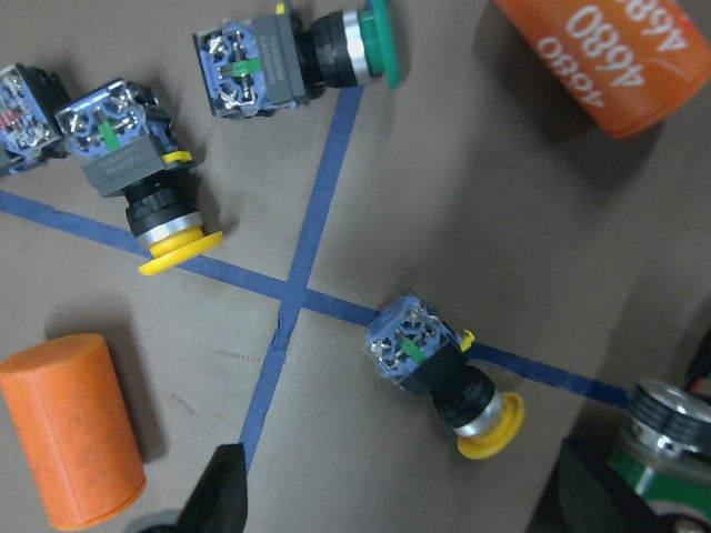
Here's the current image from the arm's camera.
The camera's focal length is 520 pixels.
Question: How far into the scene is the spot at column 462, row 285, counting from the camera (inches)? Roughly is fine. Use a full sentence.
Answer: The spot at column 462, row 285 sits 10 in from the camera.

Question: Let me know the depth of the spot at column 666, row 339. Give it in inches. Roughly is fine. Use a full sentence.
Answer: The spot at column 666, row 339 sits 10 in from the camera.

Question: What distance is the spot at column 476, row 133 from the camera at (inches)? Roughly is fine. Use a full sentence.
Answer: The range from the camera to the spot at column 476, row 133 is 9 in.

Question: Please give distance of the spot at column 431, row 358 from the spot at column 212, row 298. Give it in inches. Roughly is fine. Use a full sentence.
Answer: The distance separating the spot at column 431, row 358 and the spot at column 212, row 298 is roughly 4 in.

